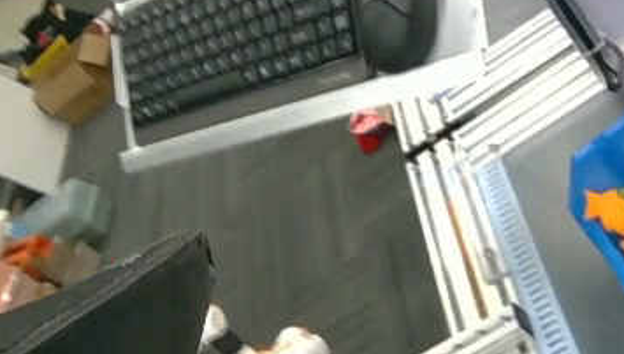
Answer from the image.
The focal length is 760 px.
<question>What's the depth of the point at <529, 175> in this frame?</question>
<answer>87.8 cm, roughly.</answer>
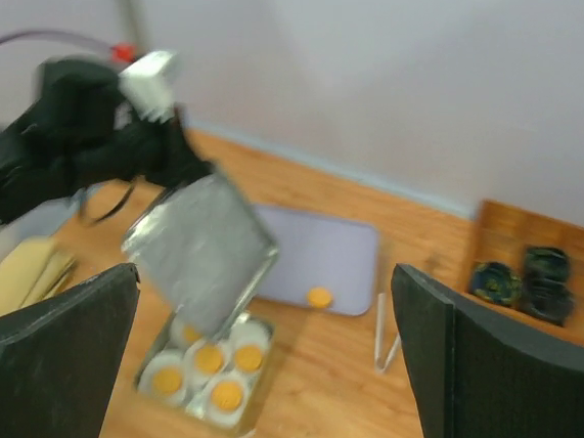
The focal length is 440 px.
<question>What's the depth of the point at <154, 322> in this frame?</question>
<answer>78.9 cm, roughly.</answer>
